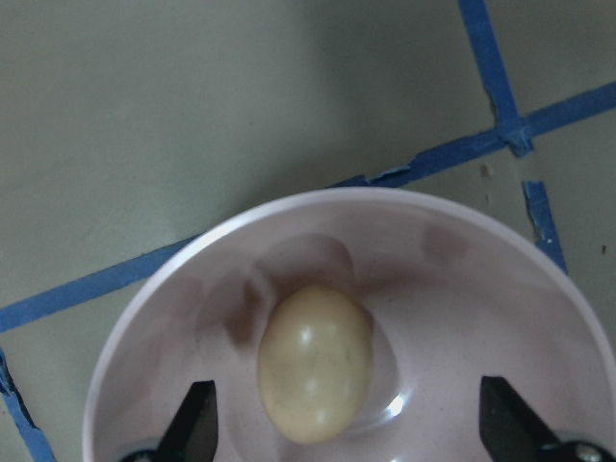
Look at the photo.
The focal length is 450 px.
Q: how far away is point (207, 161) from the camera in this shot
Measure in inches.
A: 7.0
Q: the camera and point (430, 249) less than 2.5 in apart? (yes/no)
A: no
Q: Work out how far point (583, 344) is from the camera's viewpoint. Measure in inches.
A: 4.8
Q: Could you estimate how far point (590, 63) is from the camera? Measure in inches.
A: 6.9
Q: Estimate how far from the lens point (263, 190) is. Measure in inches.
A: 7.1
